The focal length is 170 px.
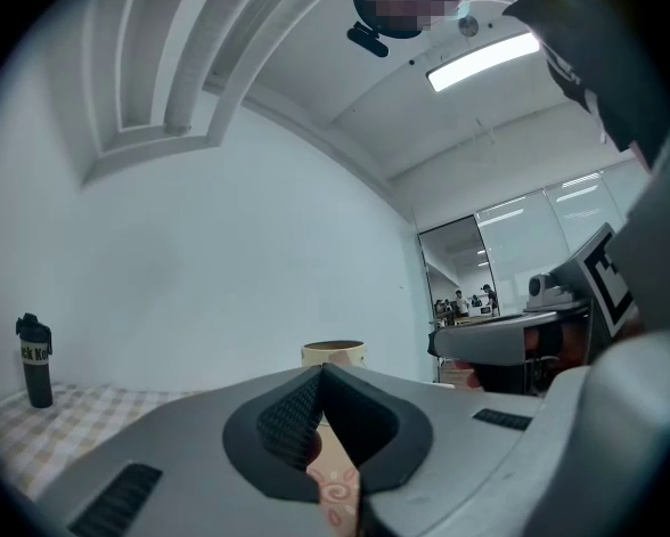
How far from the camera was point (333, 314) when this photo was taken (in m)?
0.976

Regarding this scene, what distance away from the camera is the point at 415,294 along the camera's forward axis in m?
2.053

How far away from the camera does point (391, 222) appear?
2113 mm

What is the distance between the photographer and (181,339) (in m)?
0.435

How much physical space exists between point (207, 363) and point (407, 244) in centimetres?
249.2

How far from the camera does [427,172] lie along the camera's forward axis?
2.656 metres

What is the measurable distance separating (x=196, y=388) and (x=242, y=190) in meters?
0.878

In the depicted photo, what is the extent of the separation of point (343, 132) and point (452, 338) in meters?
2.847

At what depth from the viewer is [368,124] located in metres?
2.027

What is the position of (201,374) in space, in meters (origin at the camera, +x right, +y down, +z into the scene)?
(-0.465, 0.367, 0.440)

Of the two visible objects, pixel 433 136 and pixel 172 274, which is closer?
pixel 172 274

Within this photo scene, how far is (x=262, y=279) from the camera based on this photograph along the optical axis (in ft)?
2.384

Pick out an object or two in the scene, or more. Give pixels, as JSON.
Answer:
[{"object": "black bottle", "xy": [35, 363]}]

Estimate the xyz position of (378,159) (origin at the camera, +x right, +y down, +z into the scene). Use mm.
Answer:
(756, -1872, 2640)

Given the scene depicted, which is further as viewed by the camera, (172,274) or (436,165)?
(436,165)

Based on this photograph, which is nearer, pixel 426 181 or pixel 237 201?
pixel 237 201

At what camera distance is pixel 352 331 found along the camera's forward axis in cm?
105.2

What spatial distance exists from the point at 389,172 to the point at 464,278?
2.265 meters
